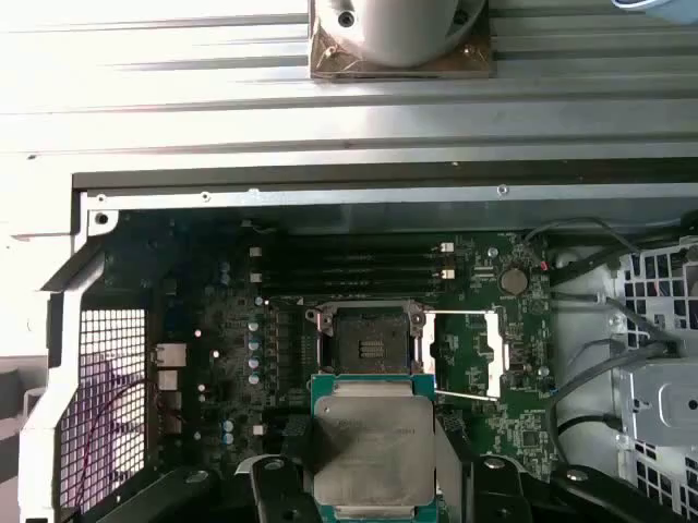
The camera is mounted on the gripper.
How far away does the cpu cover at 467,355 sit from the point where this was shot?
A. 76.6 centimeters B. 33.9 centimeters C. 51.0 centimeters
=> B
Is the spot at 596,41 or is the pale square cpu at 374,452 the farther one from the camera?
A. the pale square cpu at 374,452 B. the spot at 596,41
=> B
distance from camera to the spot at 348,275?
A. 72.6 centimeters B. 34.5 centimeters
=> B
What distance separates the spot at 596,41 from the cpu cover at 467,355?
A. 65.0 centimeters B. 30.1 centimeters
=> B
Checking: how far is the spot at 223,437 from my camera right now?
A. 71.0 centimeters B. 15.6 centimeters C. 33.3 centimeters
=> C
